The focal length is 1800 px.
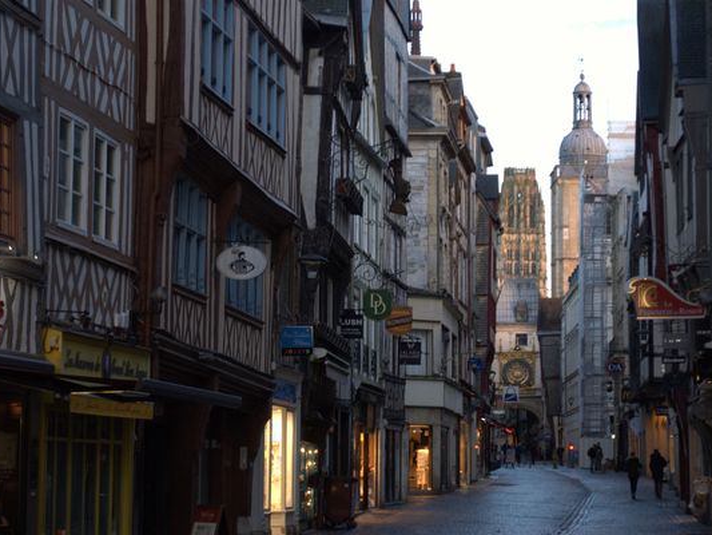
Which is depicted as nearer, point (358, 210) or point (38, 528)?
point (38, 528)

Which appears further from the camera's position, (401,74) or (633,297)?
(401,74)

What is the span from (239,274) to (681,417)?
21751 mm

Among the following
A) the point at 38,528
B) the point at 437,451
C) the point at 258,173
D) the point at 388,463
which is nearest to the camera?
the point at 38,528

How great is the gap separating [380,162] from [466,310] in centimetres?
2400

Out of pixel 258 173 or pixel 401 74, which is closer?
pixel 258 173

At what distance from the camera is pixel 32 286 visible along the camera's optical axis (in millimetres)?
17985

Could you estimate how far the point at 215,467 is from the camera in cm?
2712

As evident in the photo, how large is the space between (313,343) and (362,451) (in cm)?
1229

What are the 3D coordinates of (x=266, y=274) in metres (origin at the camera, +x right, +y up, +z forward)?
(-1.44, -0.12, 28.90)

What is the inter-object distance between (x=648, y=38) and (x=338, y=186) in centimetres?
1156

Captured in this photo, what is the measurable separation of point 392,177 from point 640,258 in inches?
553

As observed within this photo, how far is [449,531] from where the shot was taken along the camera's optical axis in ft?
103

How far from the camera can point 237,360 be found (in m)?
26.3

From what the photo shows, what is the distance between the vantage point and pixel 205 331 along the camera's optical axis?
81.0 feet

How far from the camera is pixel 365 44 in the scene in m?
39.3

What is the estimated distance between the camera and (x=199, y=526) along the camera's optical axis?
62.9ft

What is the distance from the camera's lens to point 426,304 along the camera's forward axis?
177ft

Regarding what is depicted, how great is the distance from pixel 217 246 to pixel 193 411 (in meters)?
2.56

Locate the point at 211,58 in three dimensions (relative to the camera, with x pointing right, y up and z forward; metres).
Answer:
(-1.94, 2.81, 24.20)

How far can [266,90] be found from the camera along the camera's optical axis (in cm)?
2765

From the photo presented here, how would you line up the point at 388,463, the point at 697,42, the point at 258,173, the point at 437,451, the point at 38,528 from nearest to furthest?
the point at 38,528
the point at 258,173
the point at 697,42
the point at 388,463
the point at 437,451

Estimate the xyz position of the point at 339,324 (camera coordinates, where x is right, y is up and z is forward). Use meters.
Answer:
(-0.32, -1.12, 35.60)
